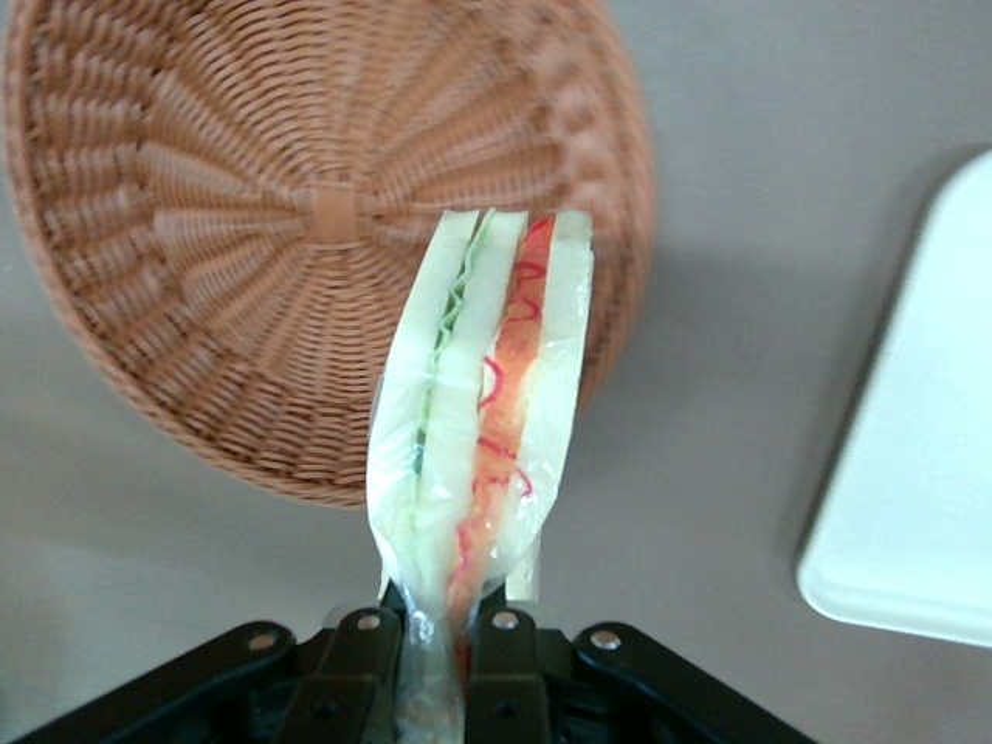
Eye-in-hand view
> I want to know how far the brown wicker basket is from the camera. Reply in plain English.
Relative to the camera, the brown wicker basket sits at a depth of 0.309 m.
